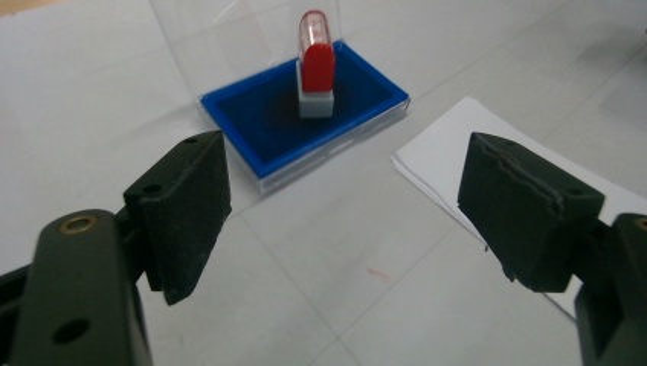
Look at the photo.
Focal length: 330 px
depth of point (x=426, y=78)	290 mm
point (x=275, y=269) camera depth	187 mm
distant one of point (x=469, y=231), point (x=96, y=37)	Point (x=96, y=37)
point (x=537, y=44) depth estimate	335 mm
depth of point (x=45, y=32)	286 mm
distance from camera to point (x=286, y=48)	298 mm
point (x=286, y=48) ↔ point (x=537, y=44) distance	256 mm
